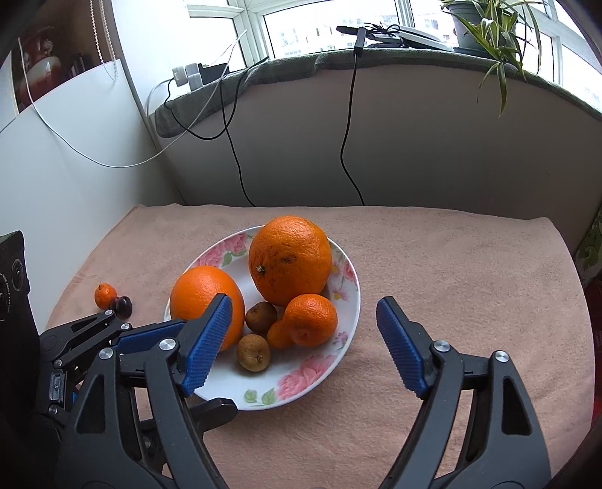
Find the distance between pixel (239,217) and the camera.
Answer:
0.322 m, roughly.
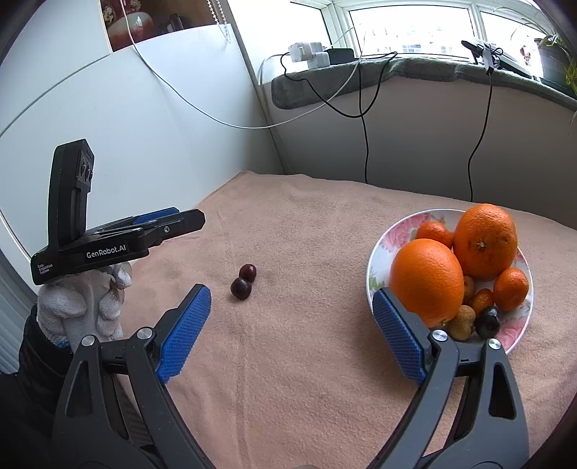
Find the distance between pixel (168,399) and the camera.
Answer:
0.042 m, roughly.
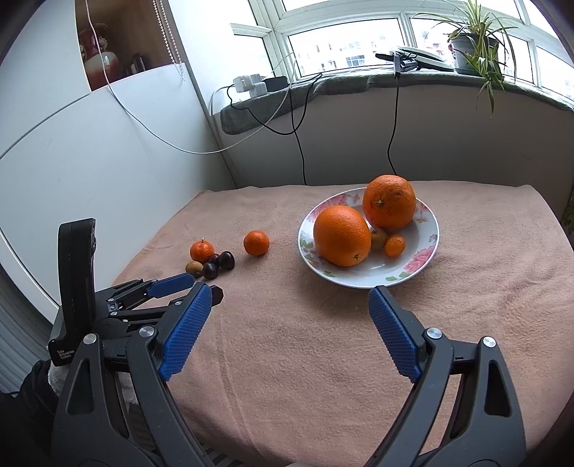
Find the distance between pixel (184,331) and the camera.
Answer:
0.076 m, roughly.
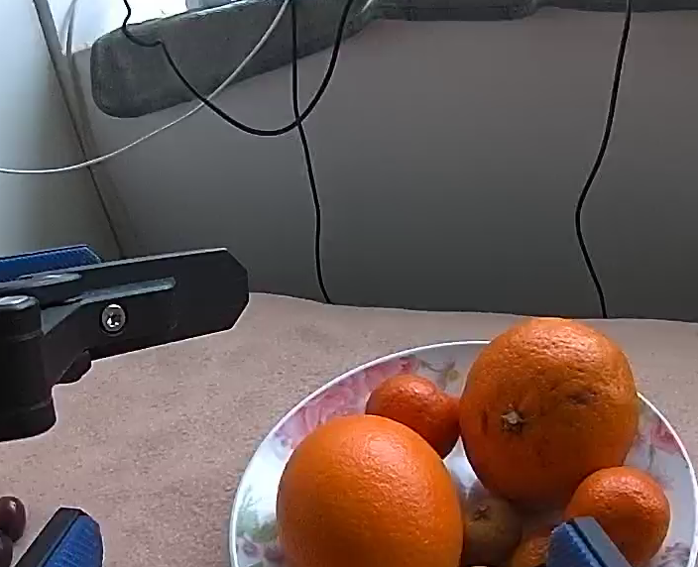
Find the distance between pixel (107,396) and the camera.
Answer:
0.352 m, roughly.
